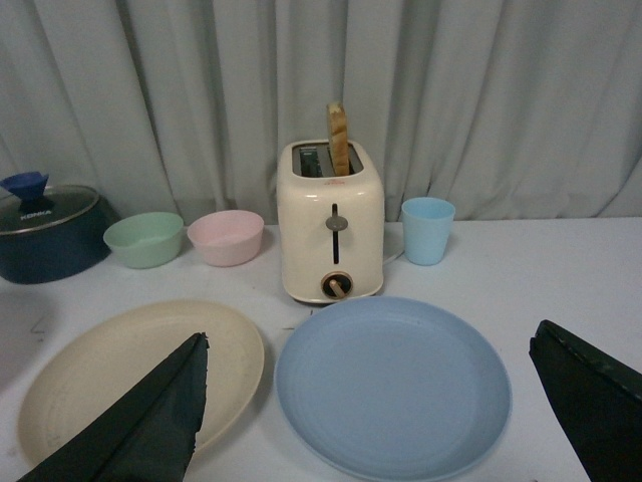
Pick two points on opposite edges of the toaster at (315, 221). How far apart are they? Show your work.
Real size ~ 12.6 cm
Endpoints: (278, 221), (383, 221)
Size in pixels = 383 - 278 = 105 px
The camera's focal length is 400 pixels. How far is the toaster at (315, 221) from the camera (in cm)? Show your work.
Distance from the camera = focal length * real size / size in pixels = 400 * 12.6 / 105 = 48.0 cm
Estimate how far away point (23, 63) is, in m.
0.551
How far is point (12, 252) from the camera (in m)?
0.545
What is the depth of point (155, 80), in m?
0.567
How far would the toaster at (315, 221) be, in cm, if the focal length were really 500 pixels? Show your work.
Distance from the camera = focal length * real size / size in pixels = 500 * 12.6 / 105 = 60.0 cm
